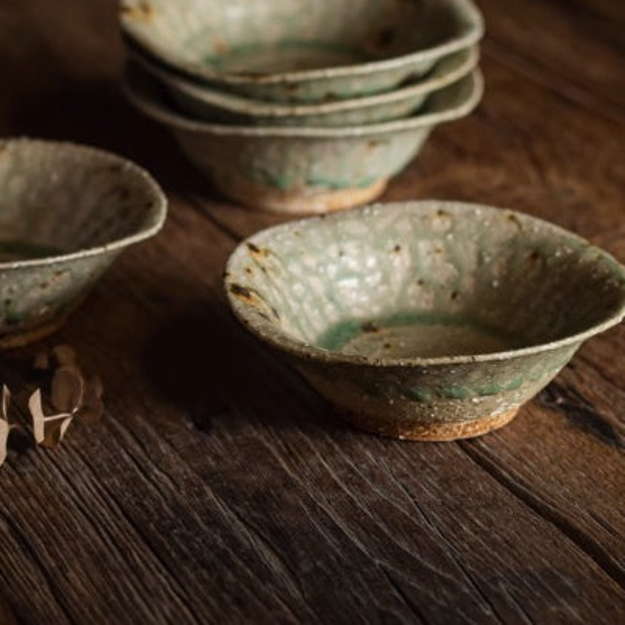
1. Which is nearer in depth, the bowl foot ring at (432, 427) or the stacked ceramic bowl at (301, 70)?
The bowl foot ring is closer.
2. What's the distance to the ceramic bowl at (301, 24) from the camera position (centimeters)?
I'd estimate 102.1cm.
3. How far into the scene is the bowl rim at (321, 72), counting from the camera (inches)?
35.5in from the camera.
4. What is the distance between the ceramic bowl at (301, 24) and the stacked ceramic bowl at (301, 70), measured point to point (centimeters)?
About 6.5cm.
